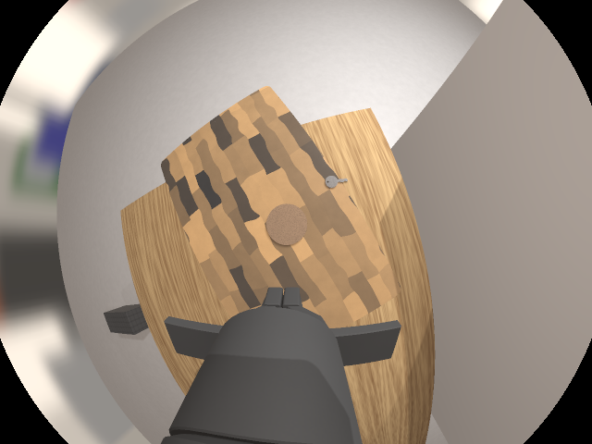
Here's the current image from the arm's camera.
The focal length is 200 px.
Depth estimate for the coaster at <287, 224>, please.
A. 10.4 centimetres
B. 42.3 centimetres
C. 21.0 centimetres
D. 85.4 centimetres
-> B.
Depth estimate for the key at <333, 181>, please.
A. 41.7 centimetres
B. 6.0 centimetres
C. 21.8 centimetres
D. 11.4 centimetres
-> A.
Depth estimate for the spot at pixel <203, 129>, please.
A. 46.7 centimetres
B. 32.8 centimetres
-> A.
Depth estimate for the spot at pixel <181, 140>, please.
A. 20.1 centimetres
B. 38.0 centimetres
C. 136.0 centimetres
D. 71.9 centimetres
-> C.
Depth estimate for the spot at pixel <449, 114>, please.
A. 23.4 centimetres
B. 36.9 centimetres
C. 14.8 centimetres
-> B.
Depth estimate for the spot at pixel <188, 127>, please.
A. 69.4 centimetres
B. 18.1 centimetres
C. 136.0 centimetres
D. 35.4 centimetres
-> C.
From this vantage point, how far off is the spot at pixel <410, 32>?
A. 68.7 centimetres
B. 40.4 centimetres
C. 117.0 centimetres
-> C.
